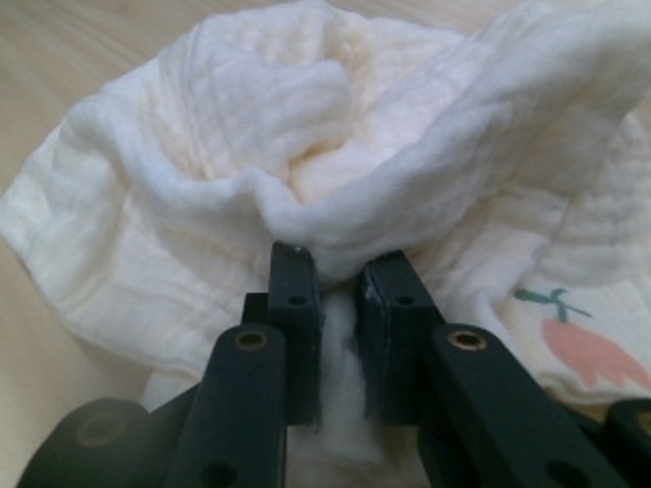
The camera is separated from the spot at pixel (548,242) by 97 mm.
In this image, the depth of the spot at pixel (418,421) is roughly 74 mm.
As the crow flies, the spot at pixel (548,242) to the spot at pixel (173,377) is 84 mm.
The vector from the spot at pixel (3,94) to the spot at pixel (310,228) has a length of 182 mm.
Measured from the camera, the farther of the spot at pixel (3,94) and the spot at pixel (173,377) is the spot at pixel (3,94).
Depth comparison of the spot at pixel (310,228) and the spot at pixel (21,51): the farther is the spot at pixel (21,51).
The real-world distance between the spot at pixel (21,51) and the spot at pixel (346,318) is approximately 214 mm.
